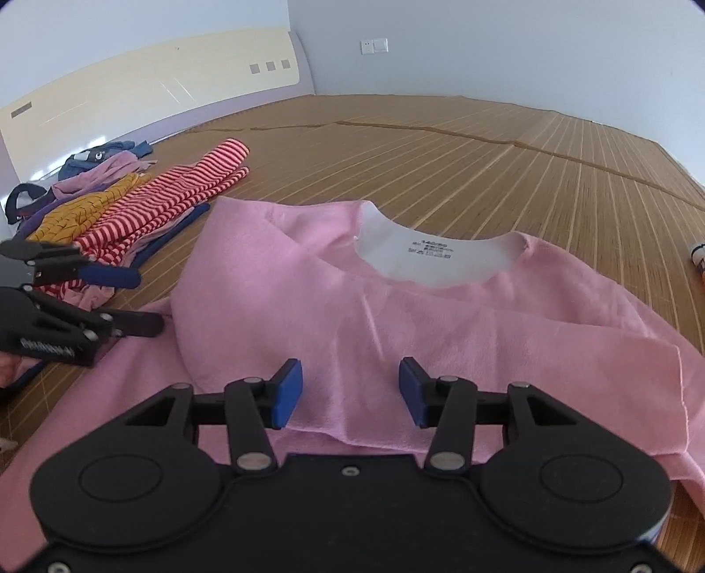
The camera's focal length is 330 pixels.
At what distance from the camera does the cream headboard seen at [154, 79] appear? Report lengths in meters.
roughly 1.070 m
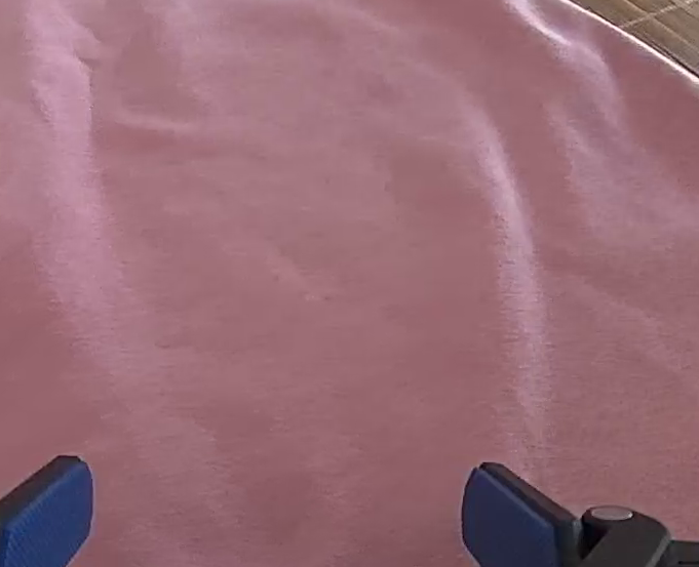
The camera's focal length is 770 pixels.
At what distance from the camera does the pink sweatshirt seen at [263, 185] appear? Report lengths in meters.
roughly 0.235 m
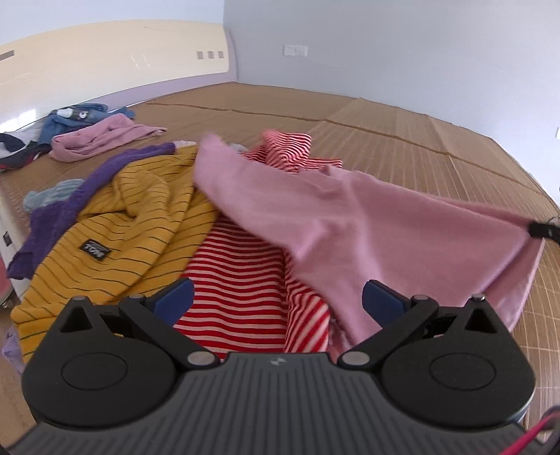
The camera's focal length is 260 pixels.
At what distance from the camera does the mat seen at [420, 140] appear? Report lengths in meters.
roughly 0.841 m
